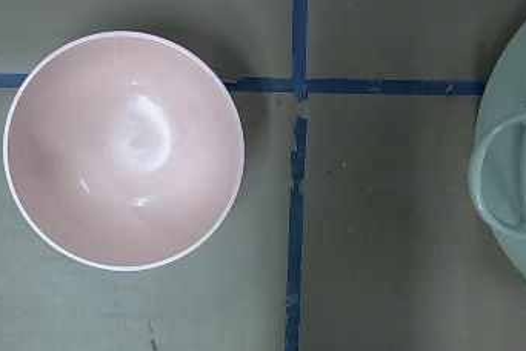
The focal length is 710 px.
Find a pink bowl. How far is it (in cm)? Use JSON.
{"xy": [125, 133], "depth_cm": 50.1}
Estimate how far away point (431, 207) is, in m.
0.513
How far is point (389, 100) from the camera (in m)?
0.503
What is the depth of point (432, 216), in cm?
51.4
